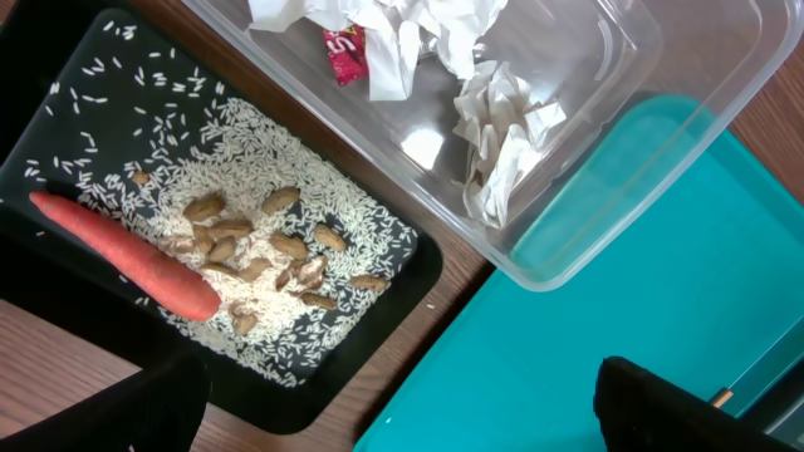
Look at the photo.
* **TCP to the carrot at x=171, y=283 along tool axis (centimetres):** 15.4
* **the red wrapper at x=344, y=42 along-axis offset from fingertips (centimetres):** 17.6
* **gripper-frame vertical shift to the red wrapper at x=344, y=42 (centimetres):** up by 6.5
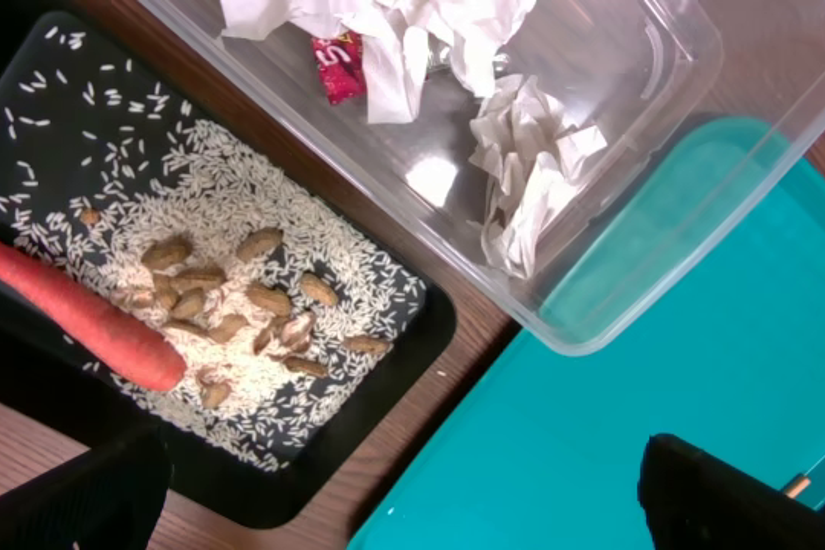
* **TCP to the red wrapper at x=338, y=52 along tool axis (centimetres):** 17.6
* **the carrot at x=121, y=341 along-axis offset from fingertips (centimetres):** 15.5
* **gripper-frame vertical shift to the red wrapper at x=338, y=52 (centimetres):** up by 6.4
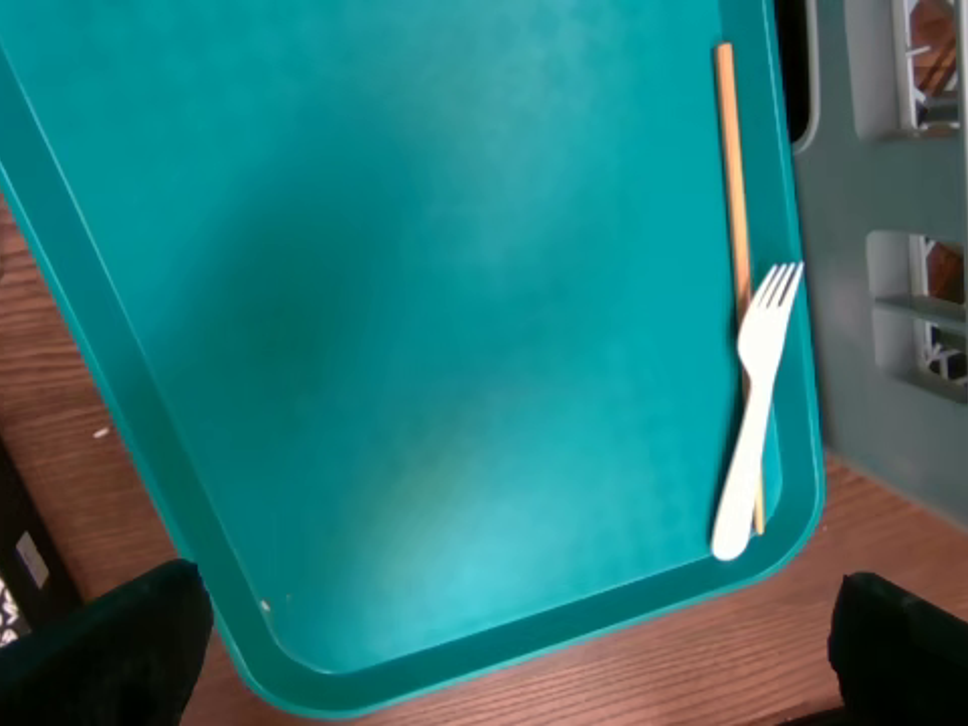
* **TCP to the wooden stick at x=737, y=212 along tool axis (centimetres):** 22.4
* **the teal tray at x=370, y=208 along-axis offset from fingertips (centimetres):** 20.1
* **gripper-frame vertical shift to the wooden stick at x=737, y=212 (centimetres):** up by 0.4
